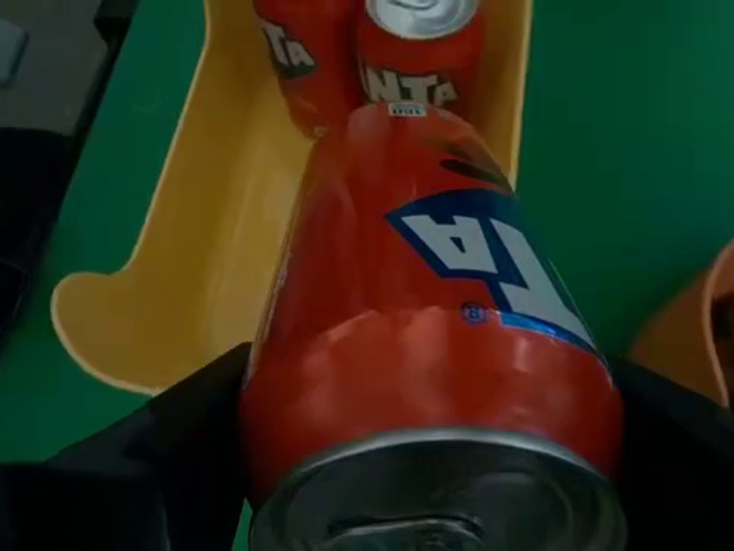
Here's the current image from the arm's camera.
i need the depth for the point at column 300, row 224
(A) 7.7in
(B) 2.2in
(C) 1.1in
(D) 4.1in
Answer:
D
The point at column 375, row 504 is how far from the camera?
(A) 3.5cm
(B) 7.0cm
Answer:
B
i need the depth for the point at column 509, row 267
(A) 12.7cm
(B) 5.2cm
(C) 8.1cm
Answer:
C
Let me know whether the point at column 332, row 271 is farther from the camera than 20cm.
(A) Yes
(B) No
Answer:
B
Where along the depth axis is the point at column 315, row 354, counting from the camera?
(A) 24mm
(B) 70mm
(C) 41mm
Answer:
B
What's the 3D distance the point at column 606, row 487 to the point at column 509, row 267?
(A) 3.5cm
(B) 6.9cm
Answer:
A
